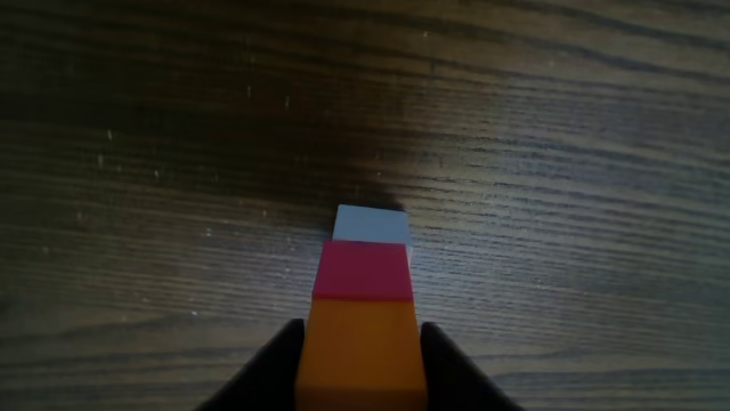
the orange cube at 363,371 depth (millimetres) = 72
the red cube at 363,272 distance from lens (millimetres) = 102
the white cube at 371,224 z distance from camera (millimetres) = 131
distance the white cube at 371,224 to the orange cube at 363,371 (millimetres) = 64
lens-to-point 330,265 distance (millimetres) = 105
